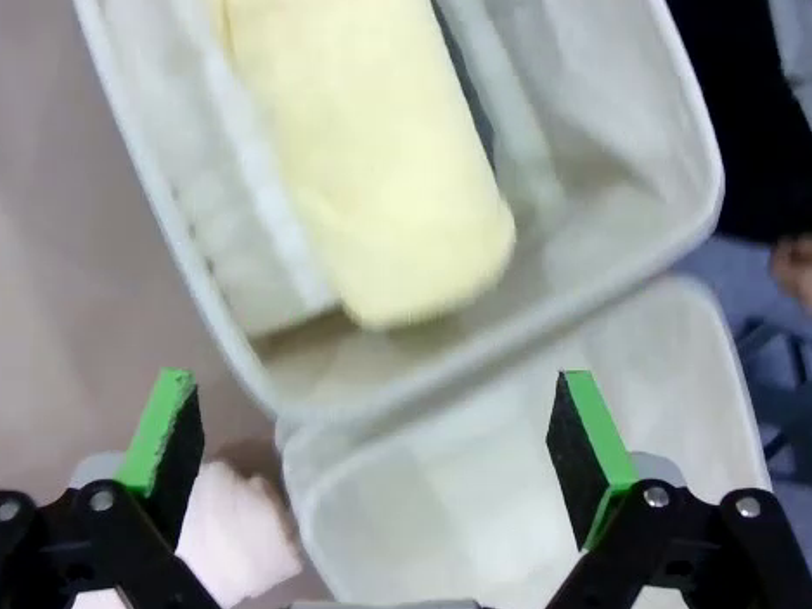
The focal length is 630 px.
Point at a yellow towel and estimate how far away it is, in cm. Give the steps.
Pixel: (338, 94)
Opposite edges: (249, 96), (435, 15)
Size in the image = √((435 − 249)² + (96 − 15)²) = 203 px
Actual size ≈ 7.7 cm
Distance = focal length × actual size ÷ size in the image = 630 × 7.7 ÷ 203 = 23.9 cm
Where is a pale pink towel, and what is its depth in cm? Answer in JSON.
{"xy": [234, 533], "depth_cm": 28.2}
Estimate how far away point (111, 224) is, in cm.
32.3
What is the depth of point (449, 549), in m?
0.361
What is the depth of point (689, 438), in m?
0.327
